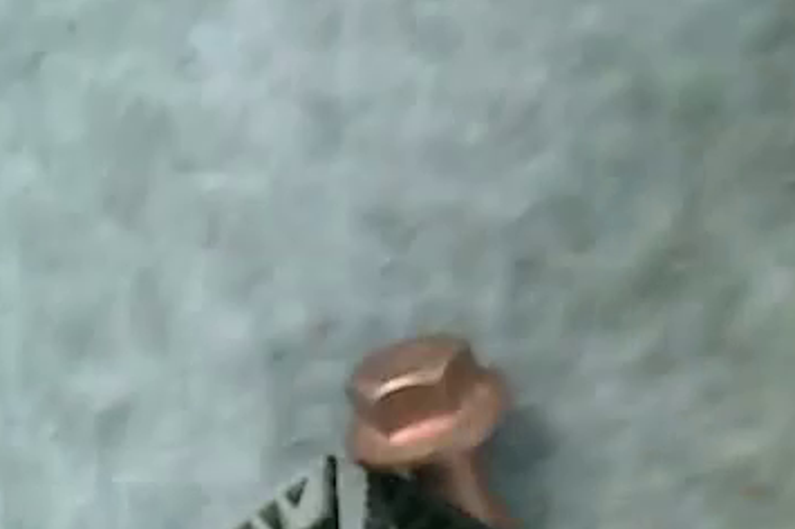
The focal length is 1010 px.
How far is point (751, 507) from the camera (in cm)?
12.6
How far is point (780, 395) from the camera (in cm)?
12.1
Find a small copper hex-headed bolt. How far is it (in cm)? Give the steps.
Location: (424, 397)
Edges: (347, 436), (491, 431)
Span in the image = √((491 - 347)² + (436 - 431)²) = 144 px
True span ≈ 1.6 cm
Distance = focal length × true span / span in the image = 1010 × 1.6 / 144 = 11.2 cm
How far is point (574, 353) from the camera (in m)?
0.118
